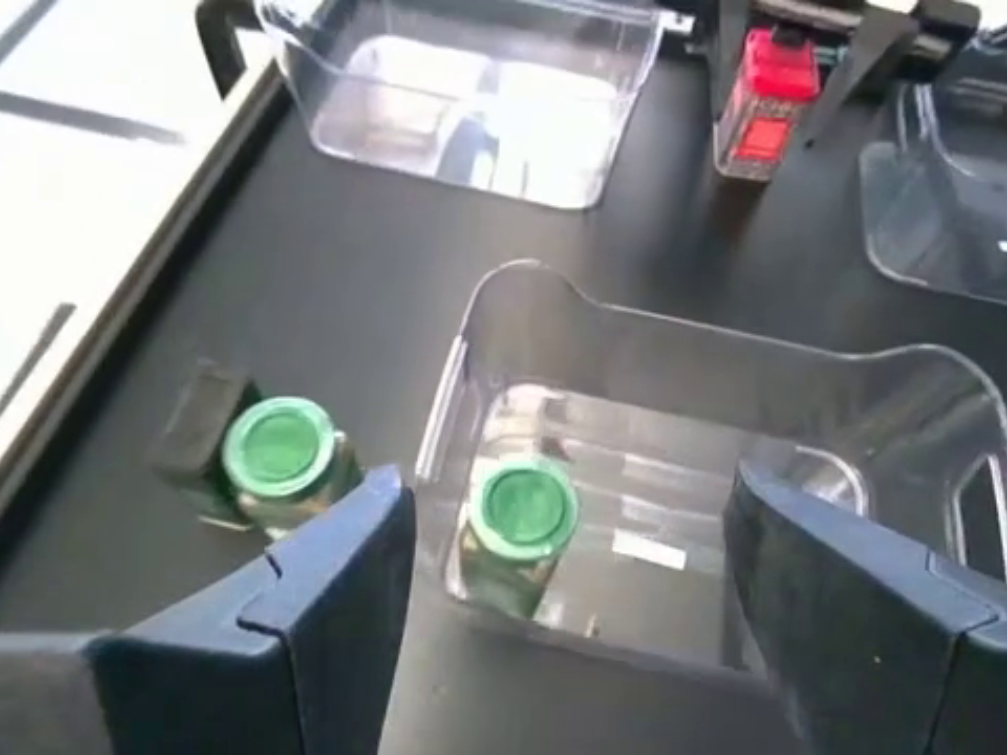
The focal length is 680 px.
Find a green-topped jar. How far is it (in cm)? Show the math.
Location: (292, 468)
Edges: (235, 490), (335, 429)
Apparent span = √((335 − 235)² + (490 − 429)²) = 117 px
Actual span ≈ 4.7 cm
Distance from the camera = focal length × actual span ÷ apparent span = 680 × 4.7 ÷ 117 = 27.3 cm
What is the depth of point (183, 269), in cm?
45.8
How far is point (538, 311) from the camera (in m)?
0.366
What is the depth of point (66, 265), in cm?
152.5
